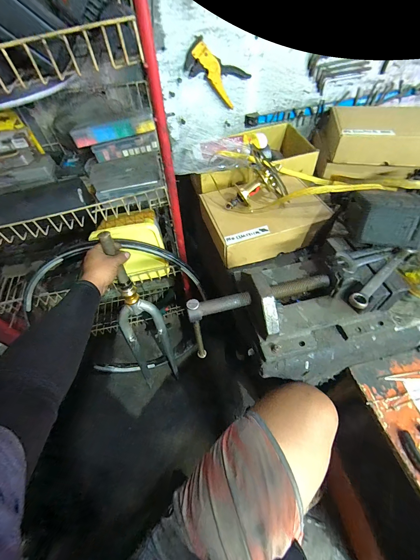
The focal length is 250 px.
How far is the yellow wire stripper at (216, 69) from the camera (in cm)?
63.2
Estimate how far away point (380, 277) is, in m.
0.415
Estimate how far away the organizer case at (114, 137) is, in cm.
60.3
